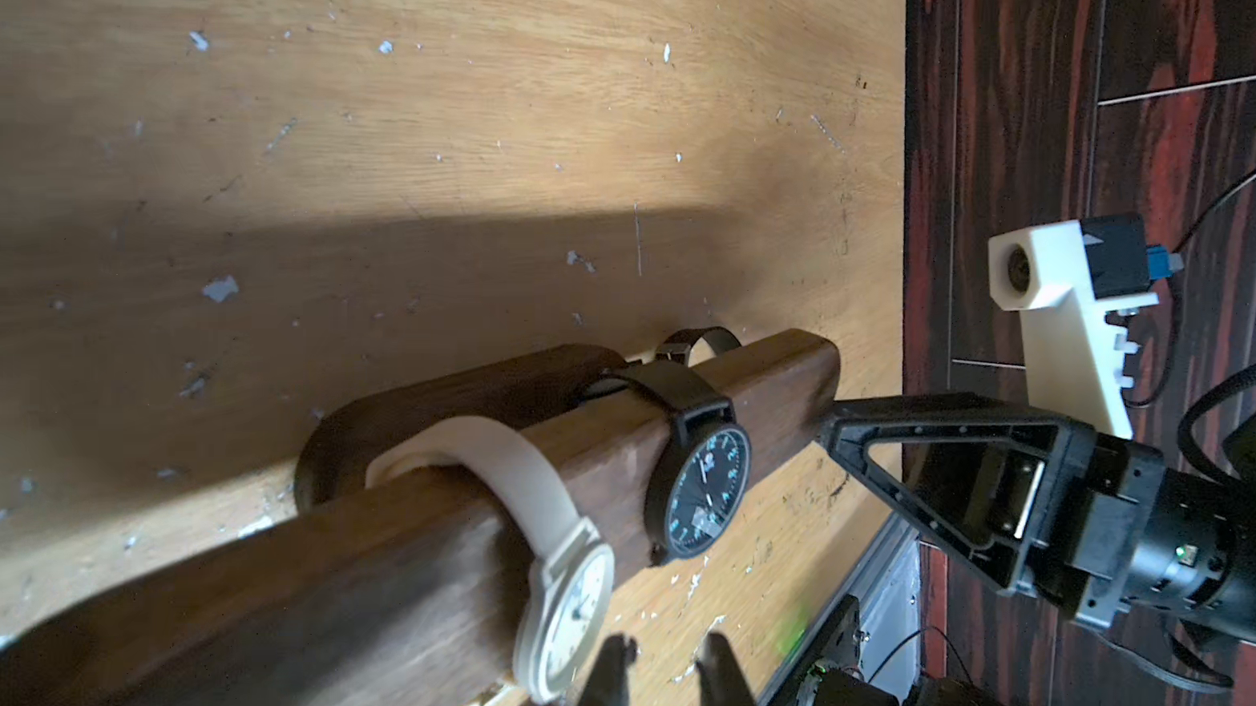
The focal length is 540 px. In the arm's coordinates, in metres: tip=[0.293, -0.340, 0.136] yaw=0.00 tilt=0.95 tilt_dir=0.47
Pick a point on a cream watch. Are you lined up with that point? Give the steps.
Cream watch: at (565, 615)
Where the gripper would land if lowered vertically: (552, 604)
Offset right in the picture ≈ 0.004 m
Offset up in the picture ≈ -0.004 m
Picture right, in the arm's axes = (cos(yaw), sin(yaw)) = (cos(0.00), sin(0.00)) = (1.000, 0.000)
Picture up, in the arm's axes = (-sin(yaw), cos(yaw)) = (0.000, 1.000)
Move = offset right × picture right + offset up × picture up = 0.004 × (1.000, 0.000) + (-0.004) × (0.000, 1.000) = (0.004, -0.004) m
Goal = tip + move = (0.293, -0.340) + (0.004, -0.004) = (0.297, -0.344) m
Distance to move = √(0.004² + (-0.004)²) = 0.006 m
Lined up (within 0.02 m)? 0.006 < 0.02, so yes
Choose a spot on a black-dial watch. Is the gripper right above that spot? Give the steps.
Black-dial watch: at (699, 493)
Where the gripper would land if lowered vertically: (552, 604)
Offset right in the picture ≈ 0.052 m
Offset up in the picture ≈ 0.009 m
Picture right, in the arm's axes = (cos(yaw), sin(yaw)) = (cos(0.00), sin(0.00)) = (1.000, 0.000)
Picture up, in the arm's axes = (-sin(yaw), cos(yaw)) = (0.000, 1.000)
Move = offset right × picture right + offset up × picture up = 0.052 × (1.000, 0.000) + 0.009 × (0.000, 1.000) = (0.052, 0.009) m
Goal = tip + move = (0.293, -0.340) + (0.052, 0.009) = (0.345, -0.331) m
Distance to move = √(0.052² + 0.009²) = 0.053 m
Lined up (within 0.02 m)? 0.053 ≥ 0.02, so no
